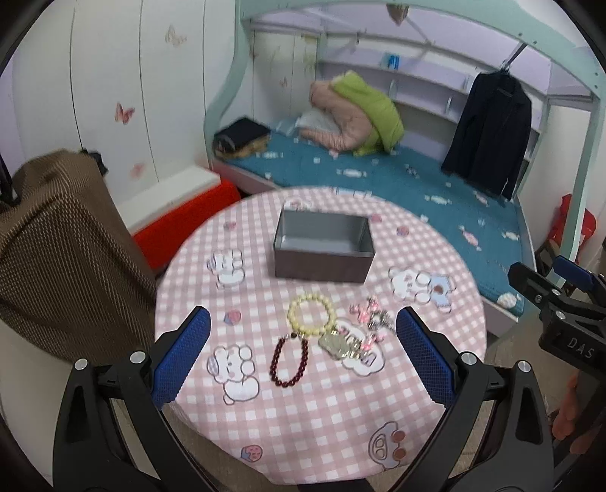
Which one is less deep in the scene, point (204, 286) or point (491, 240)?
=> point (204, 286)
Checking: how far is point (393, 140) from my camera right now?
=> approx. 1382 millimetres
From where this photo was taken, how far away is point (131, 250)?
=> approx. 751 millimetres
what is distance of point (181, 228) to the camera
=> approx. 1102 millimetres
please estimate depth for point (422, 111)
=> approx. 1408 millimetres
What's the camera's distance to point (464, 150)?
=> approx. 1186 millimetres
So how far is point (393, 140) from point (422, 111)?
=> approx. 439 millimetres
